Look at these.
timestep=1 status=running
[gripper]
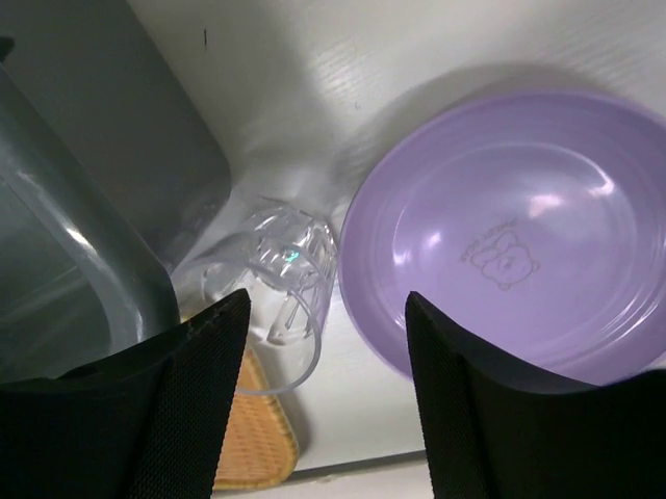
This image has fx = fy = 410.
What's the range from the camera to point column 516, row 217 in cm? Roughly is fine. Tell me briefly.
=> Around 23 centimeters.
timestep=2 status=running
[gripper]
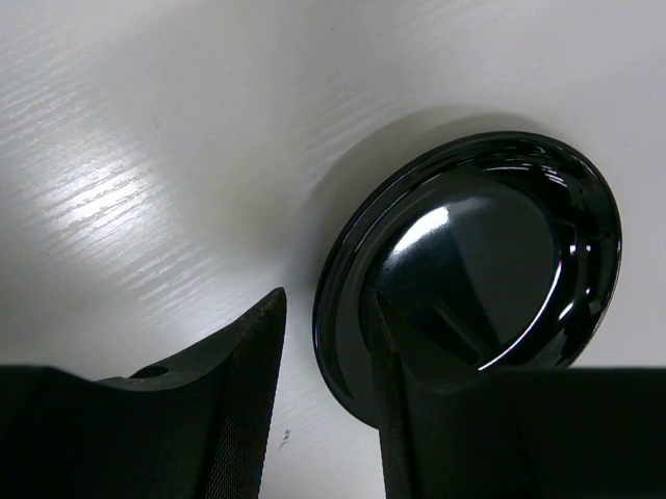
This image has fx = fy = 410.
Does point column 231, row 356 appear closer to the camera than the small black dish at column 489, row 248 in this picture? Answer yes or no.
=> yes
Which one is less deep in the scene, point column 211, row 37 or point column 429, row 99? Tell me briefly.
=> Point column 211, row 37 is nearer.
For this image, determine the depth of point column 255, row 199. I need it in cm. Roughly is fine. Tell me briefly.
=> Close to 15 centimeters.
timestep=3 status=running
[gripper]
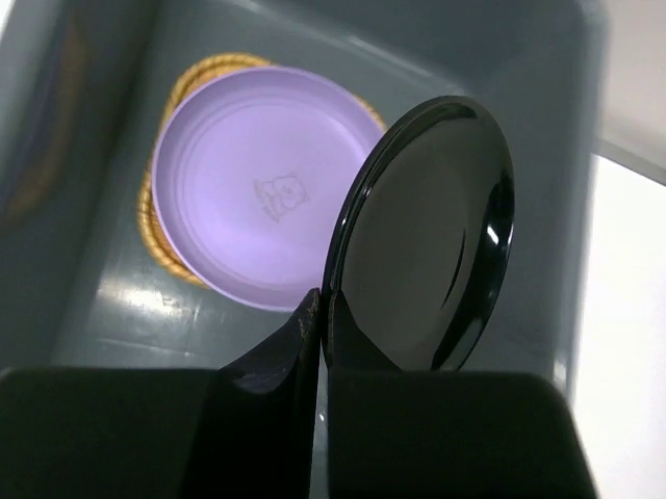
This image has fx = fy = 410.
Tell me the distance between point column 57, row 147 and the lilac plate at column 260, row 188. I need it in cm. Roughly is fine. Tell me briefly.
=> Roughly 14 centimeters.
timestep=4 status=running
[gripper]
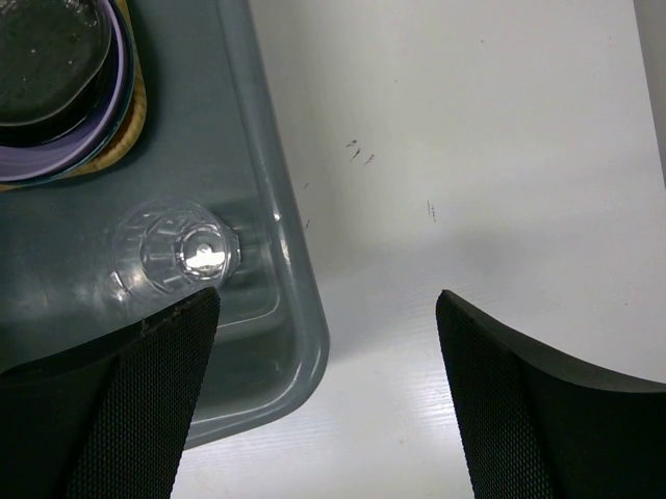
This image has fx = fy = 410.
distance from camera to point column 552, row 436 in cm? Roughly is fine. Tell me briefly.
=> About 7 centimeters from the camera.
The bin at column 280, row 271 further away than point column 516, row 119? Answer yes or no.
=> no
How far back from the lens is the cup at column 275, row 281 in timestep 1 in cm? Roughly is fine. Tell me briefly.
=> About 29 centimeters.
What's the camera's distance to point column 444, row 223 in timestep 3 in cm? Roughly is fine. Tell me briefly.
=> Depth: 18 centimeters.
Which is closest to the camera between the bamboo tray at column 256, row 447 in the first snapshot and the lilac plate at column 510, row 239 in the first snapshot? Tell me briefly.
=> Closer: the lilac plate
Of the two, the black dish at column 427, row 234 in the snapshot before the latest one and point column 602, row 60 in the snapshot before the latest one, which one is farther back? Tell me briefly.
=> Point column 602, row 60 in the snapshot before the latest one is further.
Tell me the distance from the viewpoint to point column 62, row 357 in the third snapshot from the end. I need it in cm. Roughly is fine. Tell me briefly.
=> That's 16 centimeters.
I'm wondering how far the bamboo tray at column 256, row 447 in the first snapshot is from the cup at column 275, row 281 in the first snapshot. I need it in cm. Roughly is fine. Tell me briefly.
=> roughly 16 centimeters
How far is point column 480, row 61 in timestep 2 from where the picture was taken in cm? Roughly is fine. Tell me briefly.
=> 16 centimeters or so.
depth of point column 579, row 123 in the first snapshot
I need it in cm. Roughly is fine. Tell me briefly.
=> 20 centimeters from the camera.
